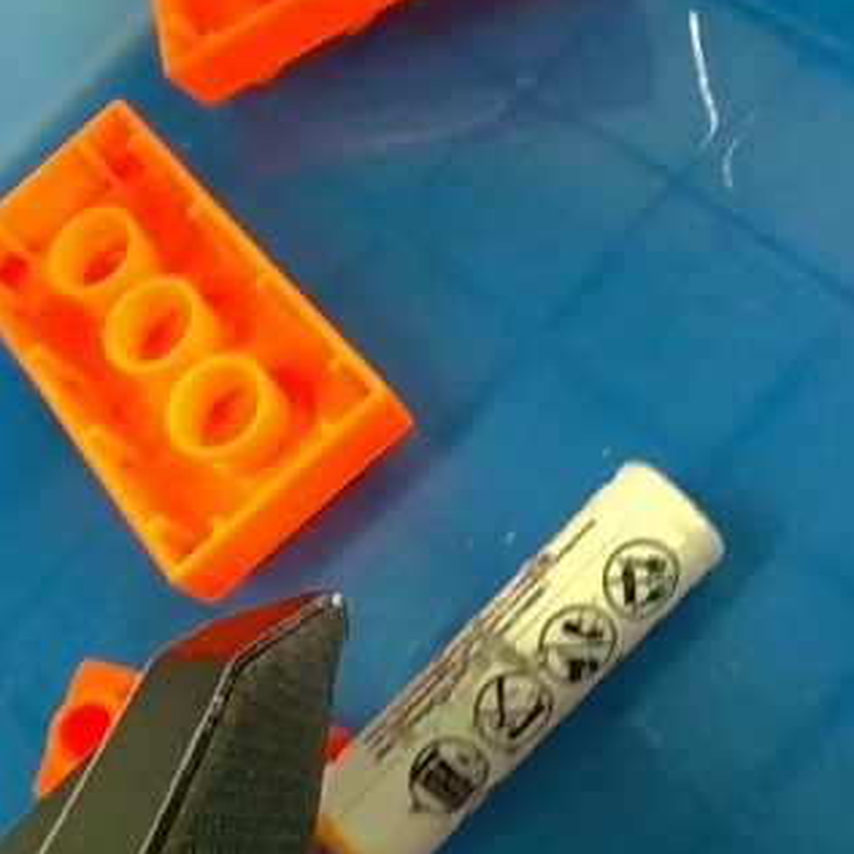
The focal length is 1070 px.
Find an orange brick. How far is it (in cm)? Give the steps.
Pixel: (212, 398)
Endpoints: (71, 435), (266, 260)
Size in the image = sqrt((266 - 71)**2 + (435 - 260)**2) = 262 px
True size ~ 3.1 cm
Distance = focal length * true size / size in the image = 1070 * 3.1 / 262 = 12.7 cm
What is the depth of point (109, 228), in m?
0.142
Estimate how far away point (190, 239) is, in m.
0.141
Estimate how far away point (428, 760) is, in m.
0.110
